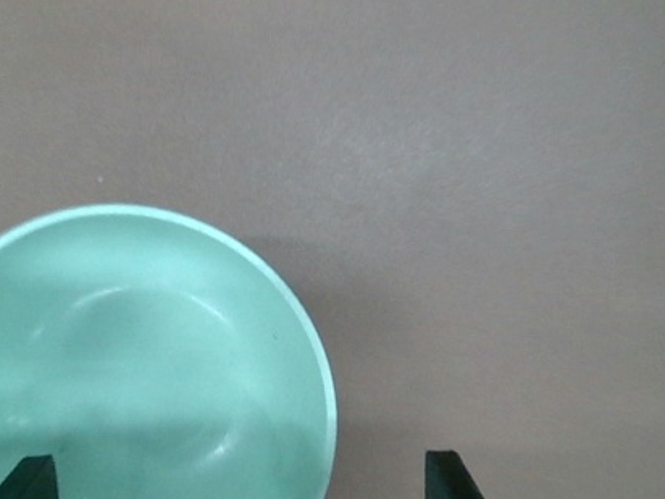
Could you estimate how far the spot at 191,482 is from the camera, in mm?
~228 millimetres

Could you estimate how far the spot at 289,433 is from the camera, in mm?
~222 millimetres

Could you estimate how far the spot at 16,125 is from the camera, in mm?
~227 millimetres

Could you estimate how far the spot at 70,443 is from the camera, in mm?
~226 millimetres

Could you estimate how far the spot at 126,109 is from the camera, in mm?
~232 millimetres

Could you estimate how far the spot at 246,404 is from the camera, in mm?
~233 millimetres

